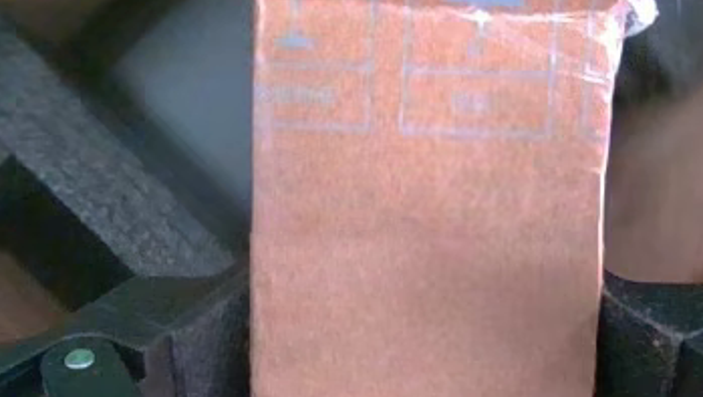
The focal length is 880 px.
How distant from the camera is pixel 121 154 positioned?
38.9 cm

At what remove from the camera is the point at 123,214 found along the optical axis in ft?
1.275

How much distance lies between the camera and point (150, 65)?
0.494 meters

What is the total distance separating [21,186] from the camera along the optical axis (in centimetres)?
41.9

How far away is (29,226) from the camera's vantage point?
43.9cm

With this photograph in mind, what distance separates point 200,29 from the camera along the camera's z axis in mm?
495

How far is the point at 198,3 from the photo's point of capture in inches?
19.49

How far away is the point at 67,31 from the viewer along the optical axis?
1.571 feet

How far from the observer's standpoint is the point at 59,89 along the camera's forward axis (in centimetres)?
38.9
